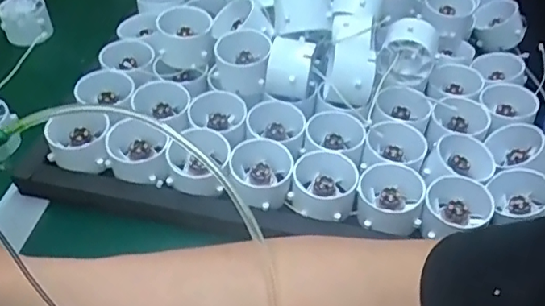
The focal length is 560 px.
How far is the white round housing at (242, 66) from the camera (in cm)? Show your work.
Edges: (243, 28), (243, 95)
Physical size ≈ 6.0 cm
Apparent size = 95 − 28 = 67 px
Depth = focal length × physical size ÷ apparent size = 560 × 6.0 ÷ 67 = 50.1 cm
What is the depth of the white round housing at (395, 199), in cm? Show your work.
Edges: (391, 162), (391, 234)
Physical size ≈ 5.6 cm
Apparent size = 234 − 162 = 72 px
Depth = focal length × physical size ÷ apparent size = 560 × 5.6 ÷ 72 = 43.6 cm
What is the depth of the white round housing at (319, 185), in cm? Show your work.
Edges: (325, 150), (325, 221)
Physical size ≈ 5.6 cm
Apparent size = 221 − 150 = 71 px
Depth = focal length × physical size ÷ apparent size = 560 × 5.6 ÷ 71 = 44.2 cm
